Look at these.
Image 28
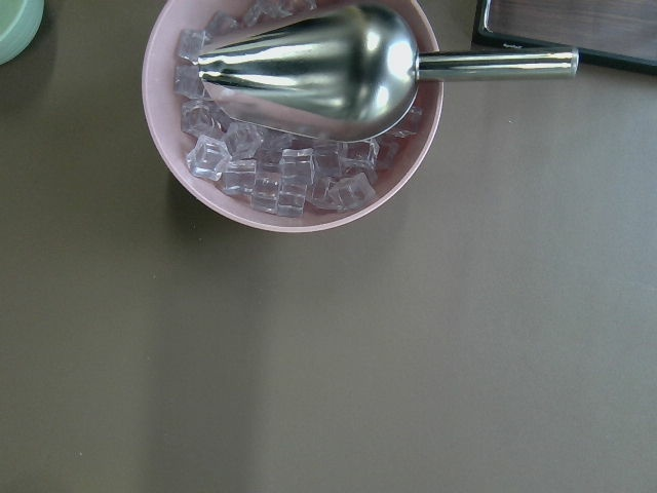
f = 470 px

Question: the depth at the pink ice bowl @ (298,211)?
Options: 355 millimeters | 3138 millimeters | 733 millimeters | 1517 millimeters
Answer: 355 millimeters

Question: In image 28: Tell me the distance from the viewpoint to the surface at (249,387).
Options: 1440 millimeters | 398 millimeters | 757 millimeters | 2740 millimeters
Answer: 398 millimeters

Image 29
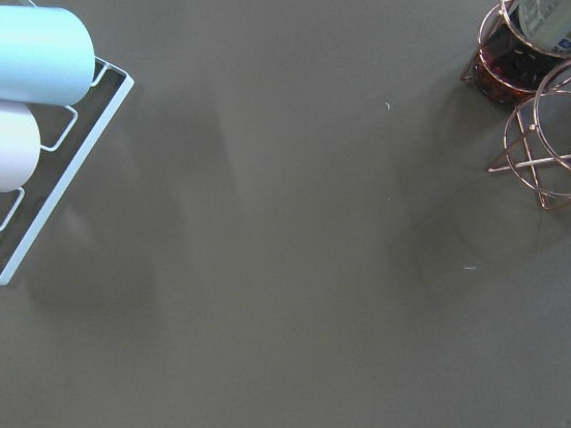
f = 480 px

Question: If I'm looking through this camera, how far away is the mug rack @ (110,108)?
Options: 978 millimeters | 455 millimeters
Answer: 455 millimeters

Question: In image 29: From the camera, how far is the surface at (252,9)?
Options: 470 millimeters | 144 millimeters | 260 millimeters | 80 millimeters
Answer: 470 millimeters

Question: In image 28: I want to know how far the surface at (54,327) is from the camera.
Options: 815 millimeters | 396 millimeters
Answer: 396 millimeters

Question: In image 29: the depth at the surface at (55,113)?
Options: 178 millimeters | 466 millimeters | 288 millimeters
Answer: 466 millimeters

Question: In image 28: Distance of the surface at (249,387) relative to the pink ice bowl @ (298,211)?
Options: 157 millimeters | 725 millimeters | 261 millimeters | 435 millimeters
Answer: 157 millimeters

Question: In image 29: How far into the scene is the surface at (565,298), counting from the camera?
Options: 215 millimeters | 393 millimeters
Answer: 393 millimeters

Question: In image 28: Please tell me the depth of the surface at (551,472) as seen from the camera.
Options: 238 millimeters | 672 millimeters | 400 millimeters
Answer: 400 millimeters

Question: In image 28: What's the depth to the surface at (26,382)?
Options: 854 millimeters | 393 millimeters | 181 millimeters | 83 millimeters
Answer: 393 millimeters

